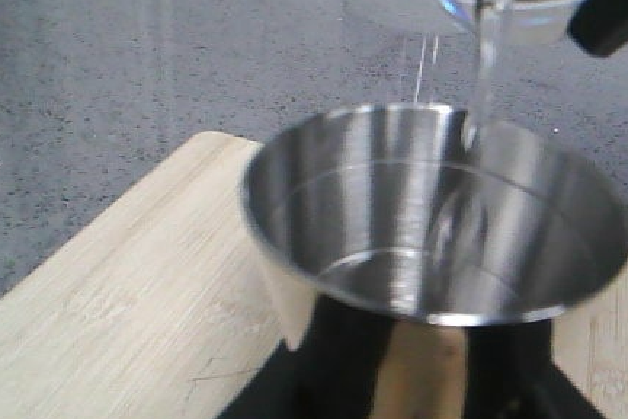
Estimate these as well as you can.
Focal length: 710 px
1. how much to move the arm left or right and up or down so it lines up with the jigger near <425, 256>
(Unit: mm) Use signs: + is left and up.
-3, 19
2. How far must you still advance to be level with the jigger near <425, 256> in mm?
7
